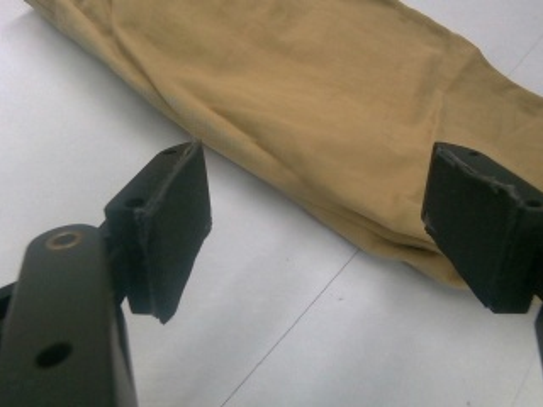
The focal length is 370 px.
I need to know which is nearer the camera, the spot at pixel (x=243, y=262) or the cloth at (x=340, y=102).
The spot at pixel (x=243, y=262).
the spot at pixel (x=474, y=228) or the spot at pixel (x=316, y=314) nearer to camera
The spot at pixel (x=474, y=228).
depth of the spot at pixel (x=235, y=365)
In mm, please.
Around 148 mm.
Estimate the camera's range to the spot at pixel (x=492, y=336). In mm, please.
Around 167 mm.
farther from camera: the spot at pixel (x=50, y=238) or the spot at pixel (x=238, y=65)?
The spot at pixel (x=238, y=65).
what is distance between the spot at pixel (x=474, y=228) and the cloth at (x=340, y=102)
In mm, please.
Around 134 mm.
